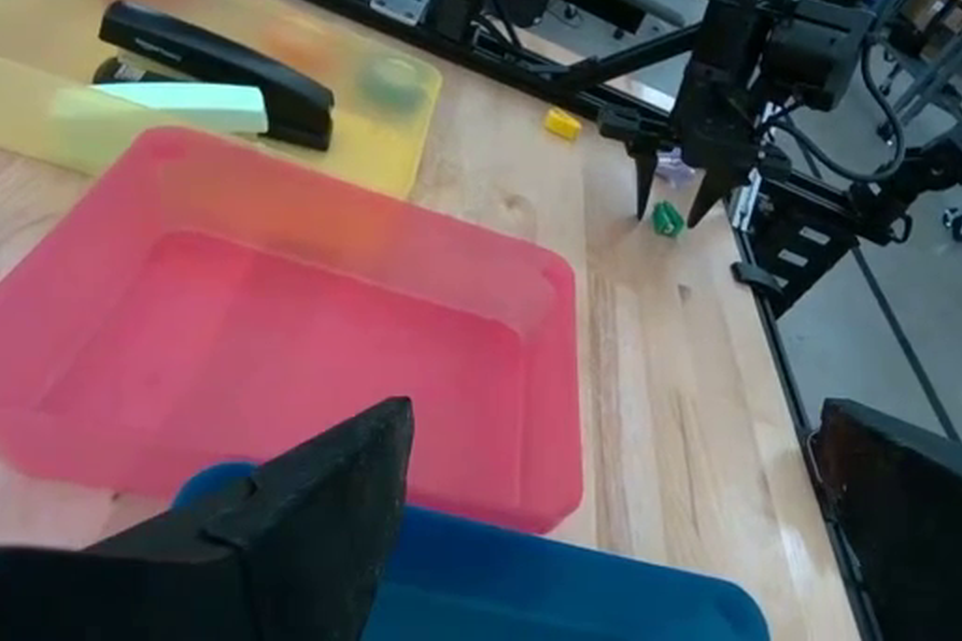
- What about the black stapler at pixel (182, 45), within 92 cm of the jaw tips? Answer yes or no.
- Yes
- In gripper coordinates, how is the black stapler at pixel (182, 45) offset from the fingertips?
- Left: 26.2 cm, up: 8.6 cm and forward: 34.4 cm
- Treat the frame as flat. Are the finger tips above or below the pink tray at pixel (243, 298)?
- Below
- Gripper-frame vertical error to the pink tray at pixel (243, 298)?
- Down: 5.9 cm
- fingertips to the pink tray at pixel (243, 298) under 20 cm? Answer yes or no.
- No
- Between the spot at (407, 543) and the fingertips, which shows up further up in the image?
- The fingertips
